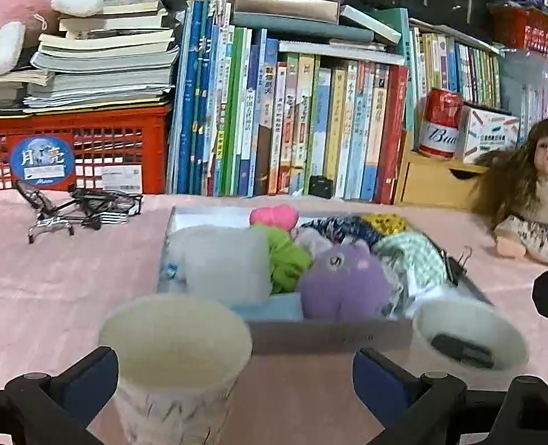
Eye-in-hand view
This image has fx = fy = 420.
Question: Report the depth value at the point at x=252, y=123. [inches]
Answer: 24.3 in

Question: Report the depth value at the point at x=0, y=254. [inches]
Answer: 15.5 in

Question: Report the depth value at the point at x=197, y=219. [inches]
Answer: 19.2 in

